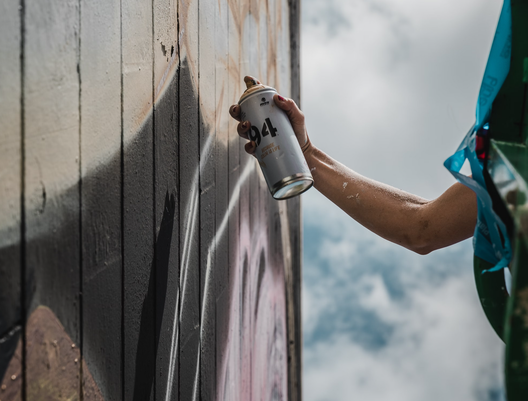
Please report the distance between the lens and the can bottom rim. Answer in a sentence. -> Along the camera's viewing axis, the can bottom rim is 103.6 cm out.
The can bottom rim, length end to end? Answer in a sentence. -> The longest measurement of the can bottom rim is around 6.6 cm.
